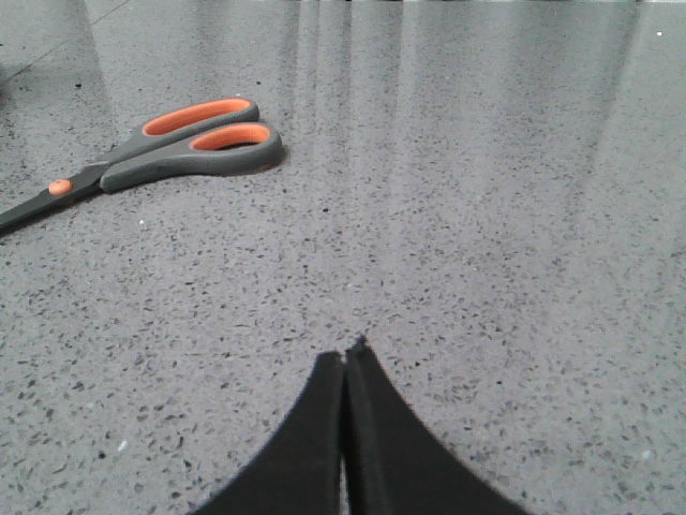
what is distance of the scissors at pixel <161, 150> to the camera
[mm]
272 millimetres

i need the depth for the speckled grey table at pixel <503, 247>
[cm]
22.4 centimetres

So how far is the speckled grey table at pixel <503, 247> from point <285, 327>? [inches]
3.9 inches

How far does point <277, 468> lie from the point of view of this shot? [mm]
71 millimetres

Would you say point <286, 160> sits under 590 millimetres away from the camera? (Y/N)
Y

